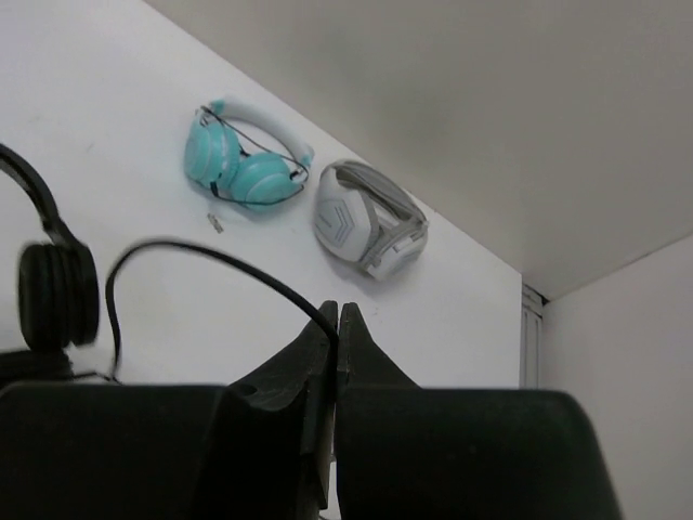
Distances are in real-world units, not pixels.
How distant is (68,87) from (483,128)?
23.49 inches

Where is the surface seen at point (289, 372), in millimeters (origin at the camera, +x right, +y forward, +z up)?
(-13, 85, -23)

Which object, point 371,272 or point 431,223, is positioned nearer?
point 371,272

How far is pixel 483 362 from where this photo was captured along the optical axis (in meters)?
0.697

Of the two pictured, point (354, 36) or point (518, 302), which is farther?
point (518, 302)

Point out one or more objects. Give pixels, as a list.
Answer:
- thin black cable (164, 242)

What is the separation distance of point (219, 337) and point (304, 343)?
0.420 metres

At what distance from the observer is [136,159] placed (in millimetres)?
546

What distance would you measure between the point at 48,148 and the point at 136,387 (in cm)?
58.7

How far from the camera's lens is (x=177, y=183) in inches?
22.06

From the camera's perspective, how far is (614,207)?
2.366 feet

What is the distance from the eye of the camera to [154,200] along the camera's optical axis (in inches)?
20.87

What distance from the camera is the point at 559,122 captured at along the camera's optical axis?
647 mm

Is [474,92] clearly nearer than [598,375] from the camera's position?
Yes

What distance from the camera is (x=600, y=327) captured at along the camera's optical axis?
765mm

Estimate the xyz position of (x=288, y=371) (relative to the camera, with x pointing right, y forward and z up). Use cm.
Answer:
(-1.4, 8.5, -2.3)

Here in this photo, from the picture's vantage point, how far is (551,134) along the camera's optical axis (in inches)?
26.10

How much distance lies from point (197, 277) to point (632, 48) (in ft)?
2.069
